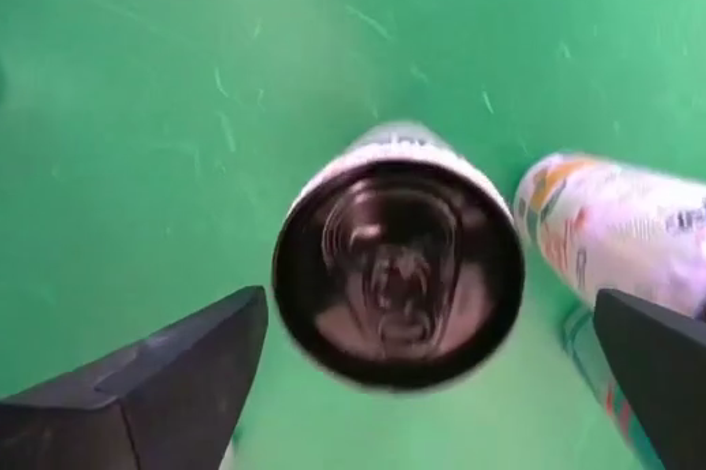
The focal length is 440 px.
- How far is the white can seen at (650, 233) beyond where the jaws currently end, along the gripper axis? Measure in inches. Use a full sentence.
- Along where the gripper points, the separation between its tips and the white can seen at (650, 233) is 0.8 in.
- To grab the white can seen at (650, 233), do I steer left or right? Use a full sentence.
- In the photo, the white can seen at (650, 233) is found to the right of the gripper.
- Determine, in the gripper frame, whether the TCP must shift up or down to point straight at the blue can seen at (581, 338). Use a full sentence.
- In the gripper frame, the vertical direction toward the blue can seen at (581, 338) is down.
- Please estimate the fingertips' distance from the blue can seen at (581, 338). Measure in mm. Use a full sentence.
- Measured at the fingertips, my distance to the blue can seen at (581, 338) is 182 mm.
